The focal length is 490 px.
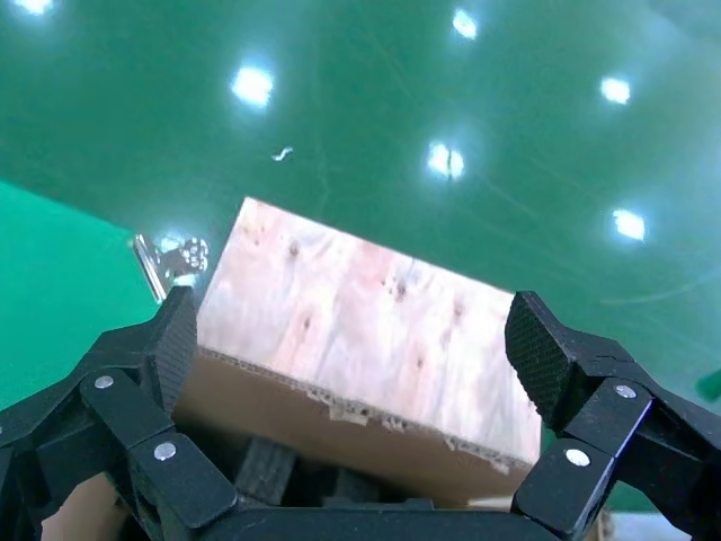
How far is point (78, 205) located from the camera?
0.477m

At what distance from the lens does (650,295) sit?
0.653m

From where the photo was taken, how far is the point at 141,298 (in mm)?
460

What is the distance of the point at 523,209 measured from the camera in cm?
64.5

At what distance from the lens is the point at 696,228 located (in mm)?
725

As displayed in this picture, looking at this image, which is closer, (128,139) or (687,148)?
(128,139)

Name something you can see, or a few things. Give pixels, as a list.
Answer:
- bare wooden board (373, 317)

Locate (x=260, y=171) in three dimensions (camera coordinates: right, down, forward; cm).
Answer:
(-11.4, -11.2, 55.3)

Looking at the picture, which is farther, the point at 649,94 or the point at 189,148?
the point at 649,94

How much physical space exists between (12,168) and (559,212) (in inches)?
25.17

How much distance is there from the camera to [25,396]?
398mm

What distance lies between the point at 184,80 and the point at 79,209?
20.1 cm

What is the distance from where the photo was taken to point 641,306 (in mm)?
642

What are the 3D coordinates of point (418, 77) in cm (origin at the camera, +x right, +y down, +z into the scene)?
(7.7, -26.3, 67.7)

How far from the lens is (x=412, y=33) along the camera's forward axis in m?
0.706

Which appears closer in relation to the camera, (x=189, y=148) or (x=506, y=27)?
(x=189, y=148)

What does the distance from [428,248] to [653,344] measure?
306 millimetres

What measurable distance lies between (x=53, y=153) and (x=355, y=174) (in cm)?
32.9
